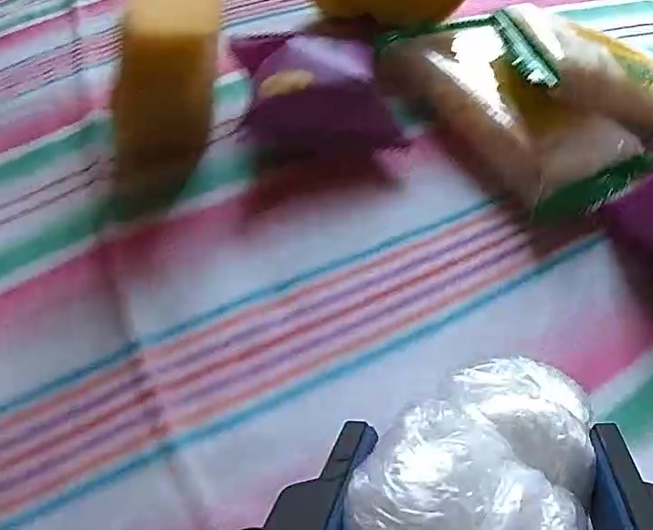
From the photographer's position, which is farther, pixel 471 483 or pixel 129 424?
pixel 129 424

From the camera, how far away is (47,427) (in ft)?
0.438

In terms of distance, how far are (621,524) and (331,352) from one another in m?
0.088

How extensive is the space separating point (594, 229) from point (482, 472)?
11.7cm

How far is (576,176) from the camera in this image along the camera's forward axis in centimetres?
16.8

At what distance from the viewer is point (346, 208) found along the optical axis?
17.8 cm

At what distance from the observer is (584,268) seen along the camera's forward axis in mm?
162

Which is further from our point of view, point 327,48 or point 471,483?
point 327,48

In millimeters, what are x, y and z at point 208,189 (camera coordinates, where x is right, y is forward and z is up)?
(-40, 183, 25)

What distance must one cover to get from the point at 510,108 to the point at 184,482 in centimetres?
15.4

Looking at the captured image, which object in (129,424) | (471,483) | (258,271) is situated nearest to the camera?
(471,483)

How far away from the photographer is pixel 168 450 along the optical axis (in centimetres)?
13.0

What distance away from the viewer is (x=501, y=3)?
10.54 inches

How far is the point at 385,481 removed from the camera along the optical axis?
0.090m

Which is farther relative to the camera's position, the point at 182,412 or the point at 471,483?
the point at 182,412

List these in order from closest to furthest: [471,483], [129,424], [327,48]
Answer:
[471,483], [129,424], [327,48]

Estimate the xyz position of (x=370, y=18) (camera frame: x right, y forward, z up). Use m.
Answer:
(0.015, 0.241, 0.113)

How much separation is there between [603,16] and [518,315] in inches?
8.64

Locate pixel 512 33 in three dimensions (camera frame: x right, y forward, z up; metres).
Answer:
(0.065, 0.189, 0.088)

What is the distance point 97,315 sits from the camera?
0.154 meters

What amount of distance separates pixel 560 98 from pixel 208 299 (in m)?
0.132

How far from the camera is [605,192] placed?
0.172 meters

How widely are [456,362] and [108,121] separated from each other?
16.0 cm
